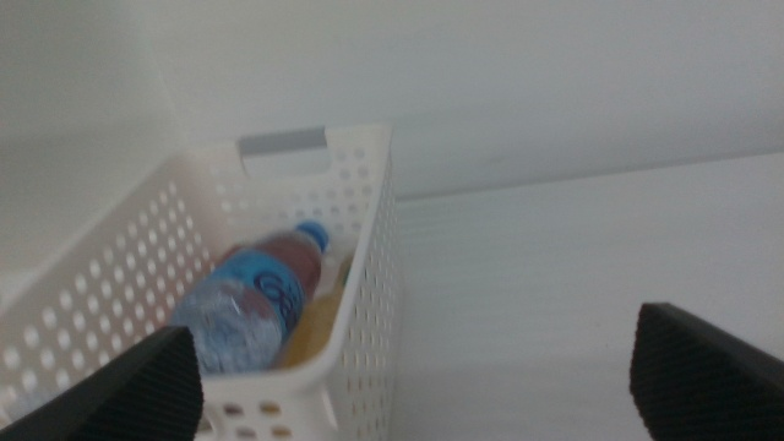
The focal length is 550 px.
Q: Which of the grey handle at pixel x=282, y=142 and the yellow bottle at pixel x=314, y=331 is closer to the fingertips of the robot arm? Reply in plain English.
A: Among the grey handle at pixel x=282, y=142 and the yellow bottle at pixel x=314, y=331, the end effector's fingertips are closer to the yellow bottle.
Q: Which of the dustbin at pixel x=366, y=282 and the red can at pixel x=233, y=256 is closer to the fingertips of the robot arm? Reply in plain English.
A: Among the dustbin at pixel x=366, y=282 and the red can at pixel x=233, y=256, the end effector's fingertips are closer to the dustbin.
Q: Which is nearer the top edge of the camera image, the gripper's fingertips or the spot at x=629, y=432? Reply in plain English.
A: The gripper's fingertips are nearer the top of the camera image than the spot at x=629, y=432.
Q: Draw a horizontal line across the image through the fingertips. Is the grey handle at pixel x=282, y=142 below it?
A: No.
